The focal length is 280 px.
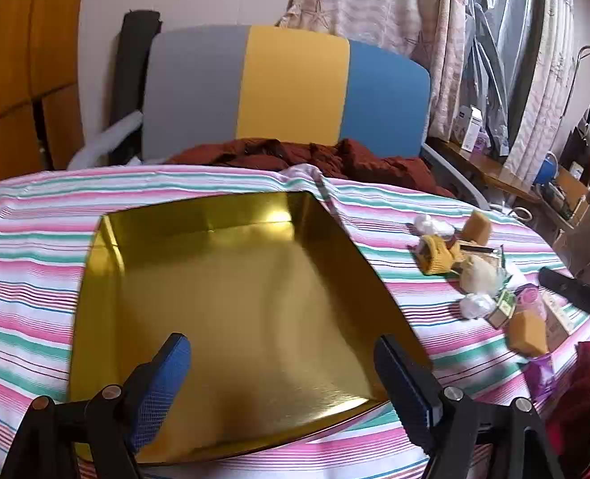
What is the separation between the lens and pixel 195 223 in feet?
1.10

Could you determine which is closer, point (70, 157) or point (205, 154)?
point (205, 154)

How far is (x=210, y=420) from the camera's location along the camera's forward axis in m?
0.17

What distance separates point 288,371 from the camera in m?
0.22

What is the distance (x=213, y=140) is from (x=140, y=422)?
3.310ft

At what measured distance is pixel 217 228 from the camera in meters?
0.35

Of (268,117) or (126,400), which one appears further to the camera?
(268,117)

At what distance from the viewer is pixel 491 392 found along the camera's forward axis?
22.2cm

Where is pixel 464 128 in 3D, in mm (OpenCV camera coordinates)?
(845, -570, 1108)

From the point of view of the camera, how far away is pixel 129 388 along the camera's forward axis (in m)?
0.06

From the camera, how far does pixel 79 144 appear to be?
1.05 m

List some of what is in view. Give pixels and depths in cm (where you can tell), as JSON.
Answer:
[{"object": "shallow gold tray", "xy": [117, 332], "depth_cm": 21.6}, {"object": "brown-red garment", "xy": [310, 154], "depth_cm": 91.0}, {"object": "cluttered shelf", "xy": [559, 201]}, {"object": "cream pouch", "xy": [478, 273], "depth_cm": 33.2}]

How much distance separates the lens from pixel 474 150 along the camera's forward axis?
46.61 inches

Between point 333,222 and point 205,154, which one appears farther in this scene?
point 205,154

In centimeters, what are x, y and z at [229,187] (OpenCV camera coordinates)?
(-11.0, -8.8, 45.0)

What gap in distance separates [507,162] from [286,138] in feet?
4.25

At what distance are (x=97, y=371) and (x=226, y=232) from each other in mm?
232

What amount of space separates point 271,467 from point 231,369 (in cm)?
9.2
